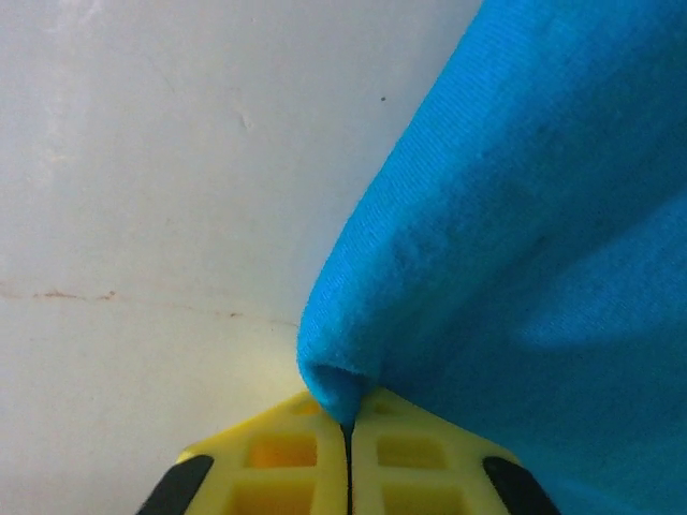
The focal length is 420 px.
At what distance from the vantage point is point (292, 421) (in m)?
0.075

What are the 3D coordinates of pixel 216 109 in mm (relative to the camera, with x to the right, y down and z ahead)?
(-21, -25, 72)

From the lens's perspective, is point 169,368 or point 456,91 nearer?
point 456,91

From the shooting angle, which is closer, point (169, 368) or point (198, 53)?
point (198, 53)

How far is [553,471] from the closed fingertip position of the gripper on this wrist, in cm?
5.2

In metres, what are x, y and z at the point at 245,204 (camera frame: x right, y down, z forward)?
(-0.018, -0.010, 0.079)

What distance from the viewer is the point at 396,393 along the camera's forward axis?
0.299 feet

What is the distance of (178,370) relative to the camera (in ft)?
0.301

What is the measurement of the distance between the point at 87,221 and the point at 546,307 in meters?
0.090

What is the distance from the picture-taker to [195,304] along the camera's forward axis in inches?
3.37

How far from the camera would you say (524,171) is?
0.066 metres

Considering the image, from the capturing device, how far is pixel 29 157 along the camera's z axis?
2.84 inches

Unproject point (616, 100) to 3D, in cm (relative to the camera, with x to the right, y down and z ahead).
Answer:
(4.1, -2.4, 6.3)

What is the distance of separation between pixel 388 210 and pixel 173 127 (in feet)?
0.130

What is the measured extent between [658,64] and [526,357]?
0.057m

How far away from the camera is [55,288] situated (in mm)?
82

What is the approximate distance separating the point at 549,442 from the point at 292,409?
0.199 ft

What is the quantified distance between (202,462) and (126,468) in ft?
0.184

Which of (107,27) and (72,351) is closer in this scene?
(107,27)

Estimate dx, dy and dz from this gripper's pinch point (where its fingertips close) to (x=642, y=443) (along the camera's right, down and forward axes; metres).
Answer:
(0.067, 0.009, 0.001)

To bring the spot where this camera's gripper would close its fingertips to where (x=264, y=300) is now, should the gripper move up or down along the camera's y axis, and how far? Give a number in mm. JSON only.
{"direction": "up", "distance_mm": 25}

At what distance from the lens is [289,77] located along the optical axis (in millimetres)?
71

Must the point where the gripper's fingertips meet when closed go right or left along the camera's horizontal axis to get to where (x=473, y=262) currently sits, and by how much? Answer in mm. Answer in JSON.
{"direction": "right", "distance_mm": 22}

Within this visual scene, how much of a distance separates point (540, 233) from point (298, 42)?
0.054 meters

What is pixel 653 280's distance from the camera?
8.1 cm
